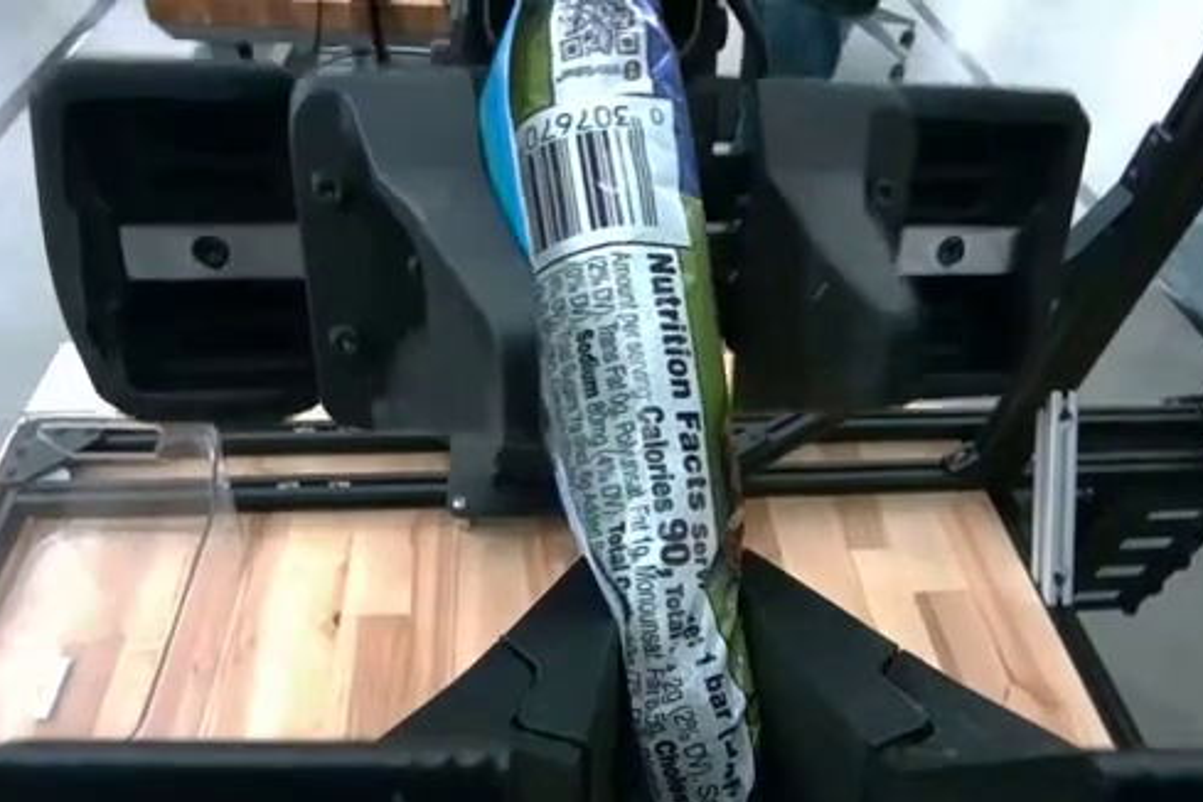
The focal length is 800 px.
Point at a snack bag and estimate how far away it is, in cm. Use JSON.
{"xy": [589, 148], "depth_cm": 8.4}
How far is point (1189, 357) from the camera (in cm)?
222.7
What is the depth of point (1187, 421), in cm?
68.4
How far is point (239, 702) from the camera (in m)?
0.500
